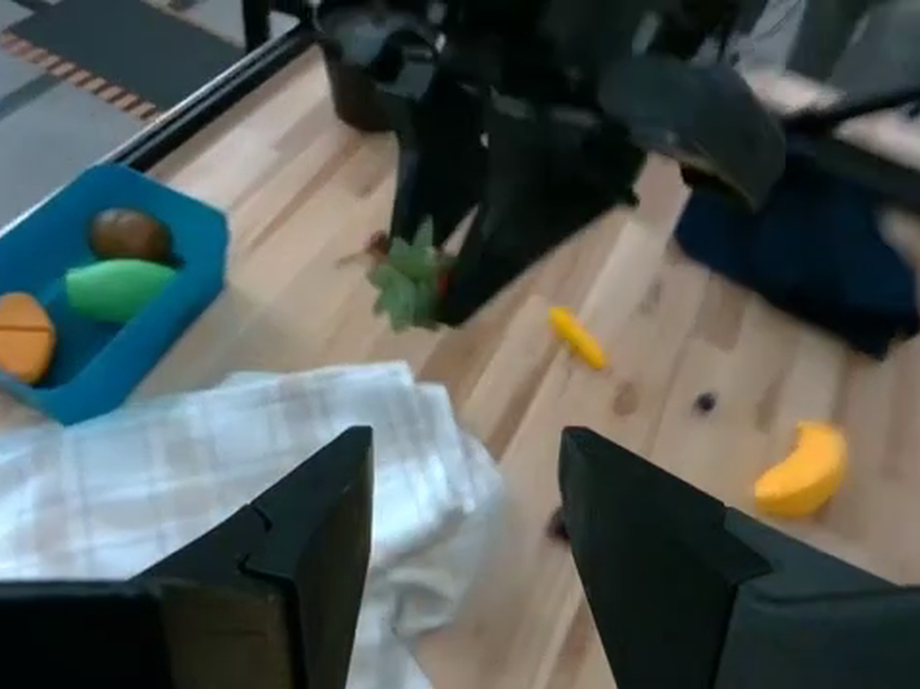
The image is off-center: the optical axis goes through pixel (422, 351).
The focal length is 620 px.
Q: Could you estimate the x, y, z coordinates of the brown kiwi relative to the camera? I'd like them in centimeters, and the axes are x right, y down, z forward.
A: (-22.0, -9.0, 47.5)
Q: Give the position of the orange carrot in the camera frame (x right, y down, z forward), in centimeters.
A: (-27.7, -1.1, 42.3)
